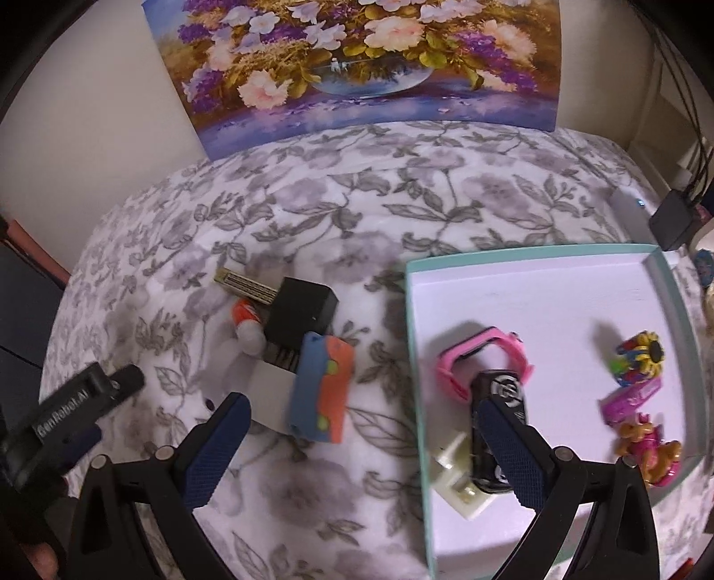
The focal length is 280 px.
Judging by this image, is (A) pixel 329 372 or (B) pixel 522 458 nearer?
(B) pixel 522 458

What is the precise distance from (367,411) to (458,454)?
7.4cm

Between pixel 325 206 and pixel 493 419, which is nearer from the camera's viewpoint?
pixel 493 419

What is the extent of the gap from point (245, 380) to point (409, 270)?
0.471ft

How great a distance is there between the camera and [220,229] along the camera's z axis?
0.282m

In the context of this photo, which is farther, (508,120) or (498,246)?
(508,120)

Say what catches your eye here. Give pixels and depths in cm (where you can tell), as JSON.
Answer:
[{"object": "red-capped glue stick", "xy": [246, 325], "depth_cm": 18.0}, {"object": "teal-rimmed white tray", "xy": [527, 286], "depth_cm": 19.7}, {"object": "white block", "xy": [272, 399], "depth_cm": 17.3}, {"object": "patterned gold strip", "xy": [246, 286], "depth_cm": 22.5}, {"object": "black toy car", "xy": [482, 450]}, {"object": "blue-and-orange case", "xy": [322, 387], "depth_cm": 16.7}]

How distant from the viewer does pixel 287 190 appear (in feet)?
0.916

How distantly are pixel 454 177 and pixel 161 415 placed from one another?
15.70 inches

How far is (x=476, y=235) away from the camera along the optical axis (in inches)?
8.87

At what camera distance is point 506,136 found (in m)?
0.287

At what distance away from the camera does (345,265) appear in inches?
9.34

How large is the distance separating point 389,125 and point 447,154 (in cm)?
11.8

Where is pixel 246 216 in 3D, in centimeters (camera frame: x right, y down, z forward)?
(-13.3, -11.3, 28.2)

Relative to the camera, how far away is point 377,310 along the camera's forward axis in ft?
0.707

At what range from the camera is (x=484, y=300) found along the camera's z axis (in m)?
0.199

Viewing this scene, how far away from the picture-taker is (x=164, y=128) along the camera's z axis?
35.1cm

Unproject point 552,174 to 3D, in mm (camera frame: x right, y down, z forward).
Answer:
(224, -164, 234)
